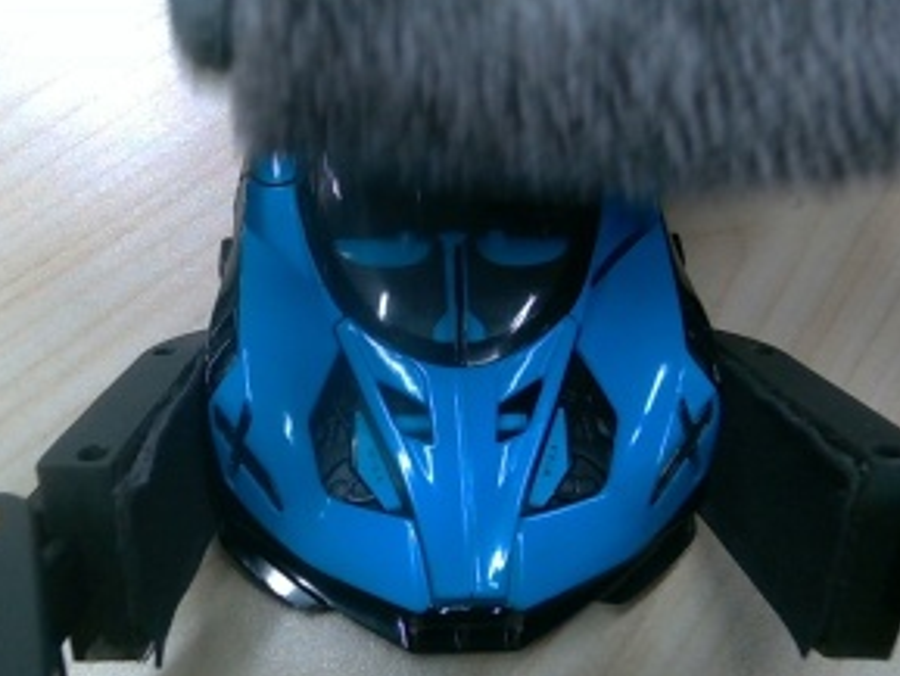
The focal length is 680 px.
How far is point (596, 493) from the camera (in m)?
0.075
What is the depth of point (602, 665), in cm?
9.3
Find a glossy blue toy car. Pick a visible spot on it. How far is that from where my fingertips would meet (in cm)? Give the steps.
Where the fingertips would meet: at (447, 375), depth ≈ 11.4 cm
Glossy blue toy car: at (459, 366), depth ≈ 7.9 cm
Forward = object depth - fingertip depth = 7.9 - 11.4 = -3.5 cm
Right of the fingertips ≈ -0.2 cm
Down from the fingertips ≈ -0.3 cm
Distance = √(forward² + right² + down²) = √((-3.5)² + (-0.2)² + (-0.3)²) = 3.5 cm
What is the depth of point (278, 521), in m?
0.075
